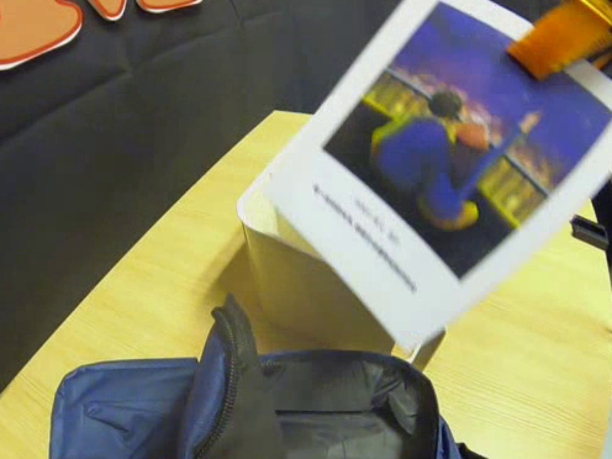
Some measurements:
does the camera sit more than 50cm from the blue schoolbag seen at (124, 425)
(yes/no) no
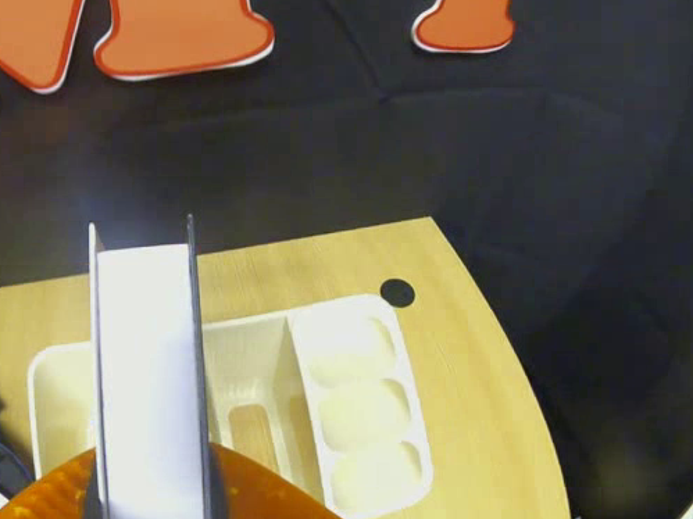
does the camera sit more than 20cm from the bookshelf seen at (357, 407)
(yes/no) yes
